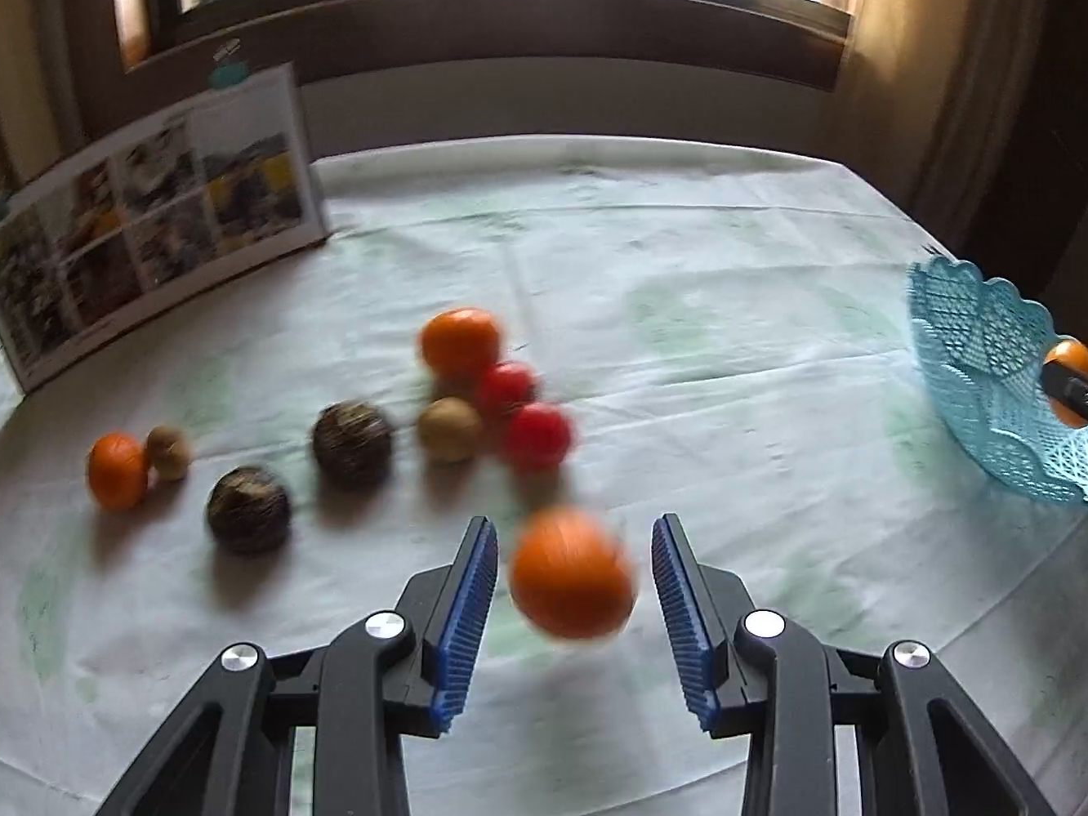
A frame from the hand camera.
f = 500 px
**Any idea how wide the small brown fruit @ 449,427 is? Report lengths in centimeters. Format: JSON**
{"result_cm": 2.7}

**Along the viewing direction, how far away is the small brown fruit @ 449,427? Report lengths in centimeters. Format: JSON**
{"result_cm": 20.1}

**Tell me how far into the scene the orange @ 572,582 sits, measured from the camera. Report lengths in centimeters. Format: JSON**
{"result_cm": 12.0}

